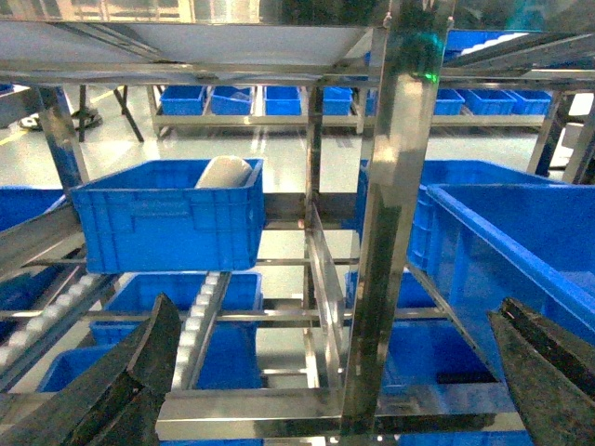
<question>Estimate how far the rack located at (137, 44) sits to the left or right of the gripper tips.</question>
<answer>Maybe 6.2 inches to the left.</answer>
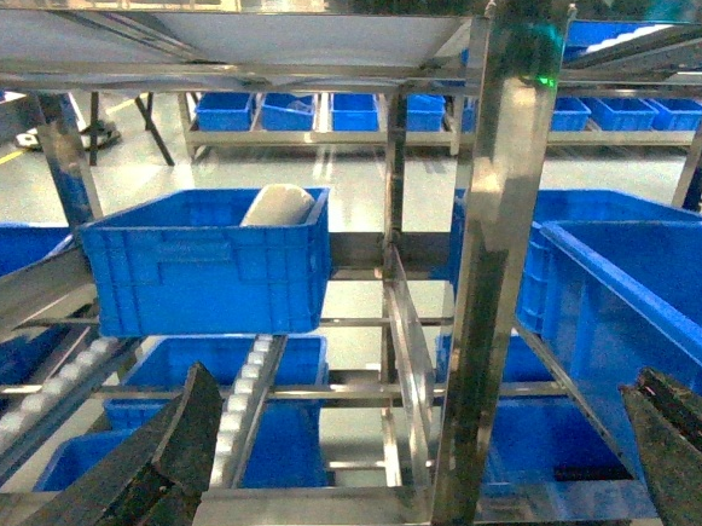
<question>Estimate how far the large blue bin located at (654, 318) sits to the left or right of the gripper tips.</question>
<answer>Maybe 8.3 inches to the right.</answer>
